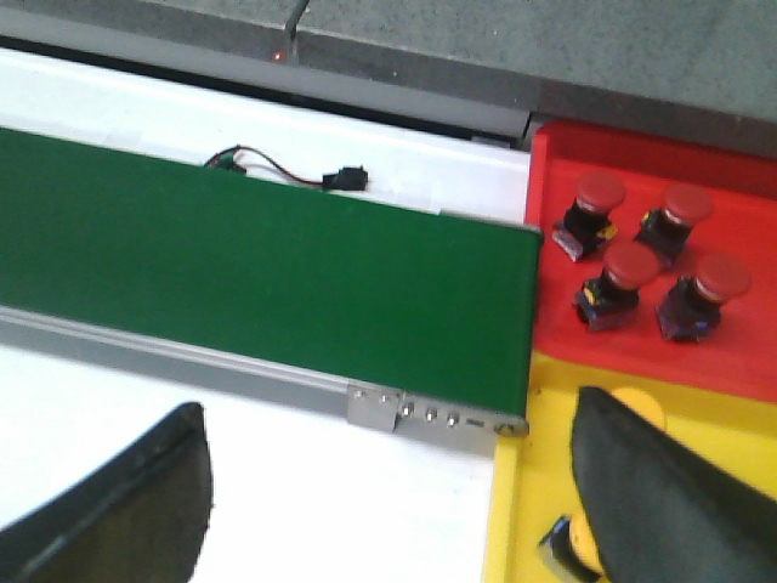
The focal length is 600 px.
- The yellow tray at pixel <730, 430> lands on which side, left or right, if the image is flipped top-to-bottom? Answer in JSON.
- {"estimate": "right"}
- Which side of the gripper, from the camera's view, would a correct description put the red button at pixel <633, 264> on, right or left? Answer in JSON.
- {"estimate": "right"}
- Is the yellow tray at pixel <730, 430> closer to the image's right edge than to its left edge? Answer in JSON.
- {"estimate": "yes"}
- If you kept only the pixel columns with index below width / 2, would the red tray at pixel <735, 363> still be visible? Answer in JSON.
- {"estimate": "no"}
- If the gripper pulled the red button at pixel <633, 264> sideways toward itself, which way would the red button at pixel <633, 264> slide, right or left, from the camera's view? Answer in JSON.
- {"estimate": "left"}
